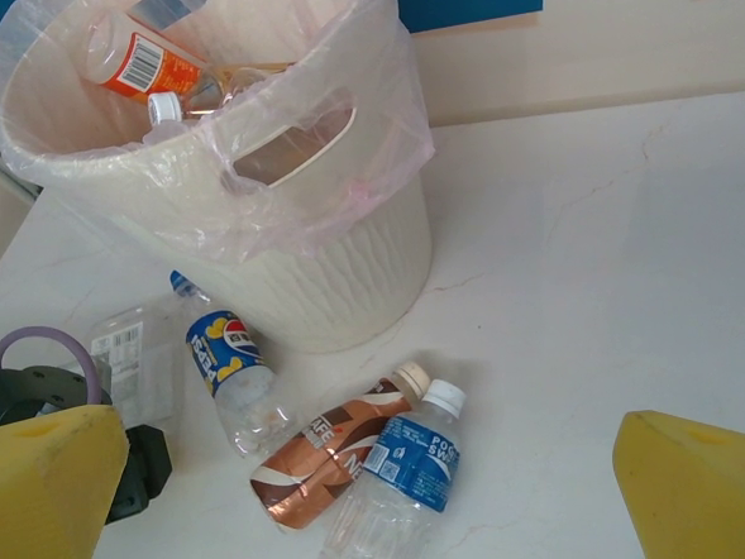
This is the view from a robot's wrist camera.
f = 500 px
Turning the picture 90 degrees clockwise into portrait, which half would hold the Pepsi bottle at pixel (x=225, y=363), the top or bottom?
top
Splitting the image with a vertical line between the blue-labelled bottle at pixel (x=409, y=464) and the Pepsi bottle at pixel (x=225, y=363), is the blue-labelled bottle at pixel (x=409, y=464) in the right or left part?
right
